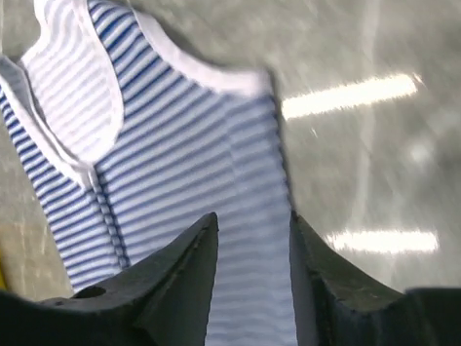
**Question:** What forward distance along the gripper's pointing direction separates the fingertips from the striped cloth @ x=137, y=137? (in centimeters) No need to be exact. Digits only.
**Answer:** 13

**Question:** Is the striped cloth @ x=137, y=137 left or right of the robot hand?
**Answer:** left

